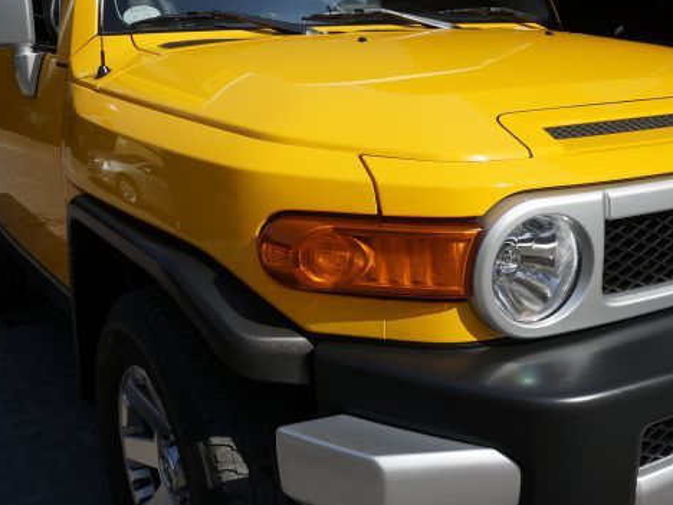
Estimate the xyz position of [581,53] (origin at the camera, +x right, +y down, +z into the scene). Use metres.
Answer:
(0.68, -0.55, 2.49)

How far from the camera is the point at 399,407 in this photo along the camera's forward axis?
165 centimetres

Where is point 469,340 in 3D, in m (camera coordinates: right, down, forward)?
(0.25, 0.17, 1.72)

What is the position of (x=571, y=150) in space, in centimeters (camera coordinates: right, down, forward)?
(47, -20, 178)

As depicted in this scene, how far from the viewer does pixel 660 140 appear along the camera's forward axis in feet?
6.17

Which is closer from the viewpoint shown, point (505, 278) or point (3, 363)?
point (505, 278)

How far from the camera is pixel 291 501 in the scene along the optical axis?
1.88 m

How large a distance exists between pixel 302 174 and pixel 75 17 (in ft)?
4.23

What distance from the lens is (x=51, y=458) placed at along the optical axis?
3.27 m

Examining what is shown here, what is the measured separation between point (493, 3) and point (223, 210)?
74.6 inches

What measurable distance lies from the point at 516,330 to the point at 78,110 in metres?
1.42

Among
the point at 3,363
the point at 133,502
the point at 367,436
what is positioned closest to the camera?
the point at 367,436

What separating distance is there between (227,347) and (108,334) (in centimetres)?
63

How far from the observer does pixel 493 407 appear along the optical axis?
1.59 m

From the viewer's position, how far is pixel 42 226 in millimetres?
3233

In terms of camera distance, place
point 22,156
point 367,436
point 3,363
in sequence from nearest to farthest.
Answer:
point 367,436, point 22,156, point 3,363

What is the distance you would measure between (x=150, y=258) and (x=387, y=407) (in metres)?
0.67

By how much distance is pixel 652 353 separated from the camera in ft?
5.64

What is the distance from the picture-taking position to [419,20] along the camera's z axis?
2.92m

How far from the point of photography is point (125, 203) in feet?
7.29

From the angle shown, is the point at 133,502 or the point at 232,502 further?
the point at 133,502

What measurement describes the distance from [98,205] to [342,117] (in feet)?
2.80

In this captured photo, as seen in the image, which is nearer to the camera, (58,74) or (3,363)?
(58,74)
